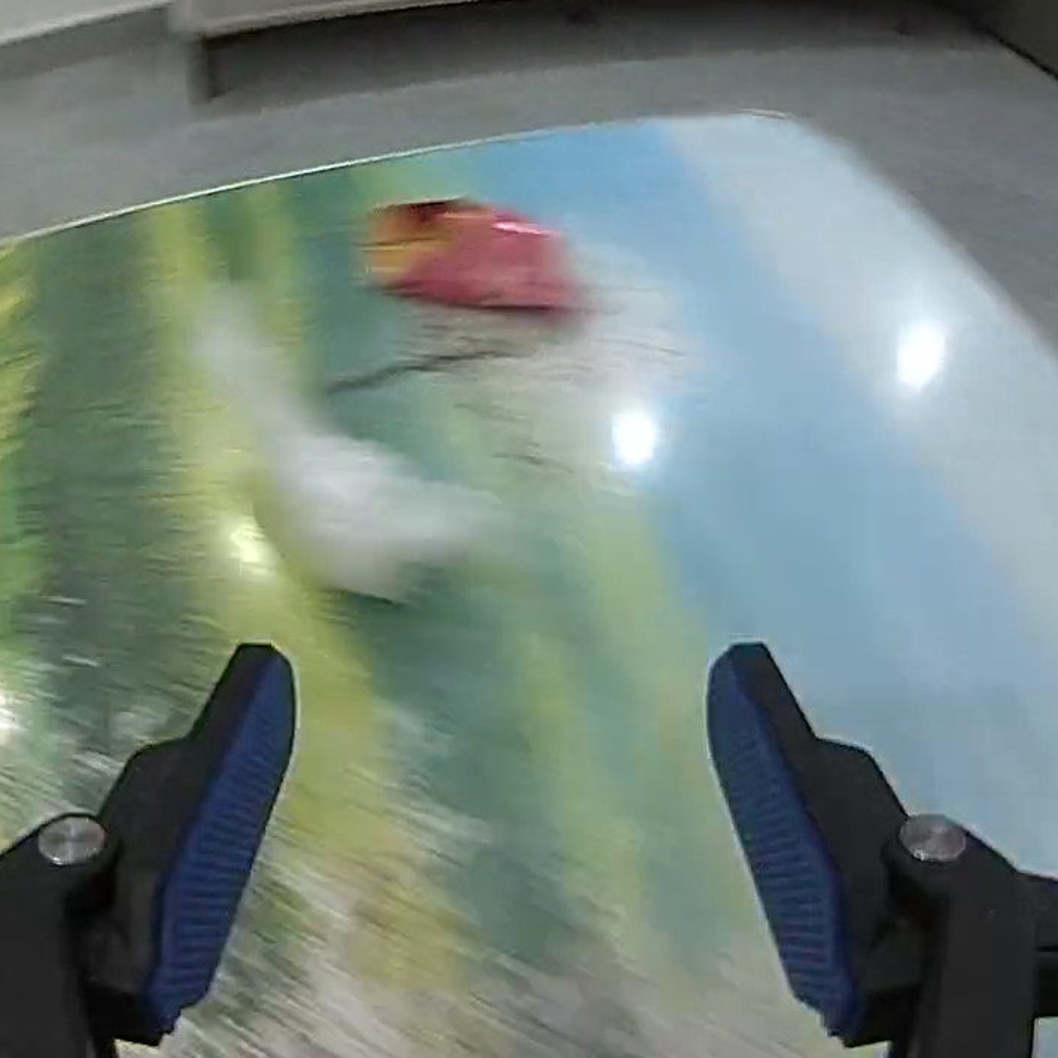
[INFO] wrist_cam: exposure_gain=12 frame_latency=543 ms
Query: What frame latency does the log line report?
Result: The log line reports a frame latency of 543 ms.
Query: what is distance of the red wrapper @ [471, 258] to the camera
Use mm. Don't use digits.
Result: Two hundred eighty-eight millimetres
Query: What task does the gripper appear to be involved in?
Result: It seems to be moving over a tabletop, perhaps to pick up the items lying on it.
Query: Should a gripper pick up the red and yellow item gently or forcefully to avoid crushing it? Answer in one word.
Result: Gently
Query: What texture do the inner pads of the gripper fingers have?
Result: The inner pads have a ribbed texture.
